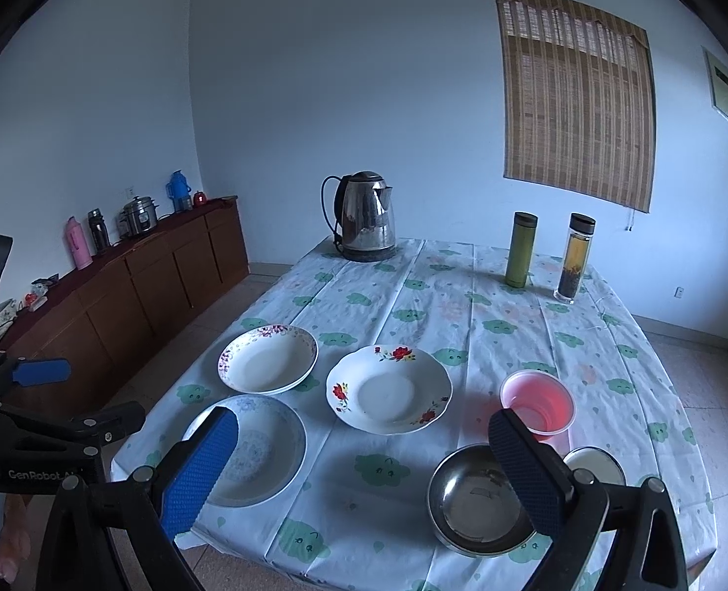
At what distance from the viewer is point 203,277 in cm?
220.6

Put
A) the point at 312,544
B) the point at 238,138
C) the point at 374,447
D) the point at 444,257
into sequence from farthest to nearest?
the point at 238,138 → the point at 444,257 → the point at 374,447 → the point at 312,544

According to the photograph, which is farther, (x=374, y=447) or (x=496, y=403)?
(x=496, y=403)

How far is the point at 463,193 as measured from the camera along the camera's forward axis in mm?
1899

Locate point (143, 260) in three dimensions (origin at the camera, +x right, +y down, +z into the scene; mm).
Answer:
(-1460, -271, 1613)

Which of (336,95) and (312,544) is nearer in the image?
(312,544)

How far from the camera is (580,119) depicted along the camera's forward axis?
4.439 ft

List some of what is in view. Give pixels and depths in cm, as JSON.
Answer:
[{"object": "steel bowl", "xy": [478, 501], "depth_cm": 25.5}, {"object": "purple-rimmed plate", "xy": [268, 359], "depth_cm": 50.8}, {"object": "red-flowered plate", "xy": [389, 388], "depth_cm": 43.7}, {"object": "red plastic cup", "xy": [539, 402], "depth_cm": 37.1}, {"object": "small white bowl", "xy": [596, 464], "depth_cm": 24.6}, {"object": "steel kettle", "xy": [365, 215], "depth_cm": 82.4}]

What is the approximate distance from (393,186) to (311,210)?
0.700m

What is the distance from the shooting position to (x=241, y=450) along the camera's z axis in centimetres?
33.9

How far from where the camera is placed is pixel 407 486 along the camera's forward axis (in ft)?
0.974

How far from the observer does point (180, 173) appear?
2.155 m

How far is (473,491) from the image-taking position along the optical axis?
265mm

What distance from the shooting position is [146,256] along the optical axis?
1634mm

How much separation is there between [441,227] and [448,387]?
6.005 ft

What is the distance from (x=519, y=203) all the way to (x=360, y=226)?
1.491 m

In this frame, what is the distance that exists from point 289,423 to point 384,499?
15.8 cm

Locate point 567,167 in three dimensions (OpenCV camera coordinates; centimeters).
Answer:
(134.8, -89.0, 155.5)
